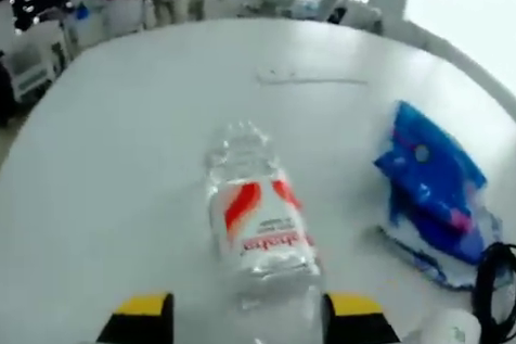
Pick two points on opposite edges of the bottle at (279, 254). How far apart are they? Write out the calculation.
Physical size ~ 4.2 cm
Edge pixels: (226, 265), (314, 248)
Size in pixels = sqrt((314 - 226)**2 + (265 - 248)**2) = 90 px
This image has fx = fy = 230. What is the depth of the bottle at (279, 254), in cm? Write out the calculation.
Depth = focal length * physical size / size in pixels = 230 * 4.2 / 90 = 10.7 cm
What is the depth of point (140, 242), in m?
0.157
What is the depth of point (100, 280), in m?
0.136
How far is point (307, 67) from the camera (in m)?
0.362
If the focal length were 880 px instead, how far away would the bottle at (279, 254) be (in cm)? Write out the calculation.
Depth = focal length * physical size / size in pixels = 880 * 4.2 / 90 = 41.1 cm
